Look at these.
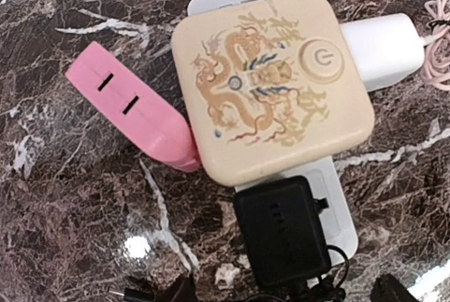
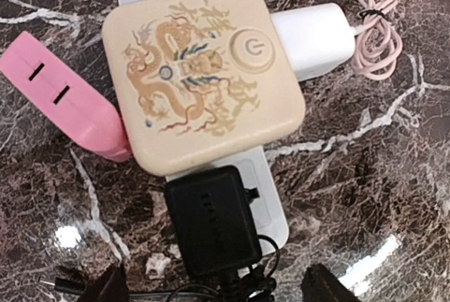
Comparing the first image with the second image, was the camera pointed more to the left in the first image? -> yes
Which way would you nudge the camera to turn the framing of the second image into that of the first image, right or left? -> left
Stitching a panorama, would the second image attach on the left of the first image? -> no
